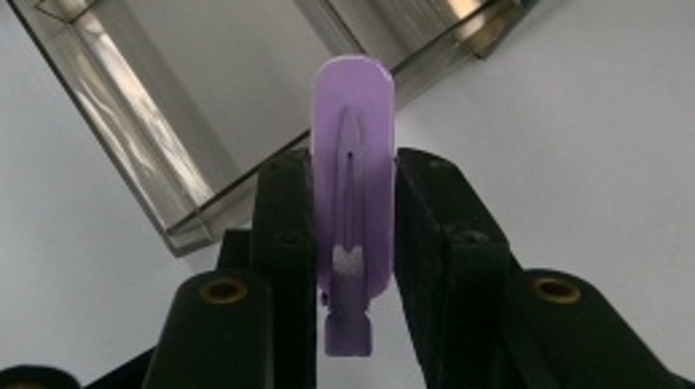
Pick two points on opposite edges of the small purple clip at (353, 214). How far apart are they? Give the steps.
Physical span ~ 4.5 cm
Edge pixels: (349, 57), (358, 355)
Span in the image = sqrt((358 - 349)**2 + (355 - 57)**2) = 298 px
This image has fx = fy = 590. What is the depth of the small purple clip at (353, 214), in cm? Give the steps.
Distance from the camera = focal length * physical span / span in the image = 590 * 4.5 / 298 = 8.9 cm
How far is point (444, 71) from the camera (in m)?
0.161
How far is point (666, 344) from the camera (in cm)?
15.4
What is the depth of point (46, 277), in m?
0.173
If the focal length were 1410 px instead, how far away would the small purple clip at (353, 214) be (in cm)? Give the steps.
Distance from the camera = focal length * physical span / span in the image = 1410 * 4.5 / 298 = 21.3 cm
